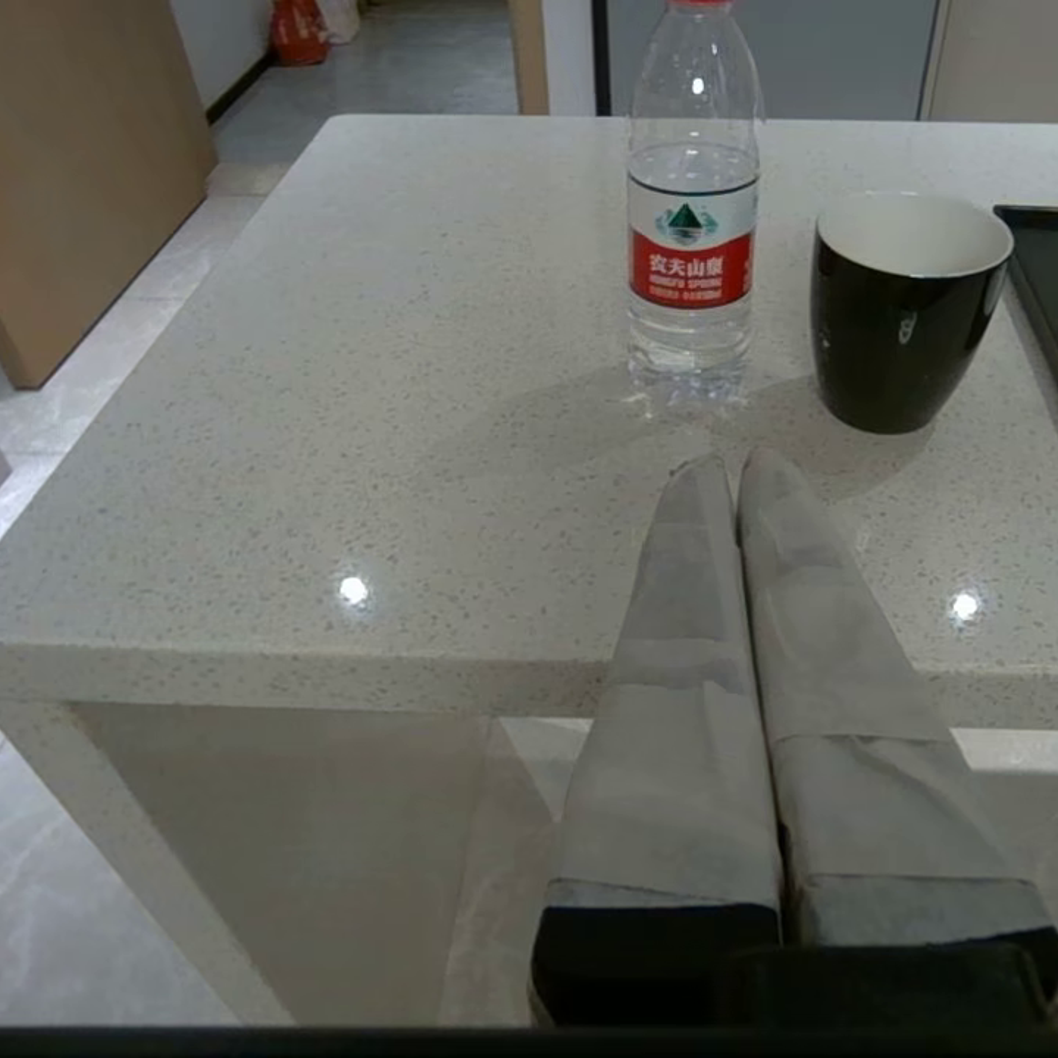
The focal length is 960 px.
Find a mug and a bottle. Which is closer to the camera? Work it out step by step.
Mug: at (908, 247), depth ≈ 48.1 cm
Bottle: at (698, 85), depth ≈ 41.0 cm
Depths: 41.0 < 48.1
Answer: bottle
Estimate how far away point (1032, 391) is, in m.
0.524
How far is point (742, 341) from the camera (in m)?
0.494
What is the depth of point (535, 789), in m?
1.201
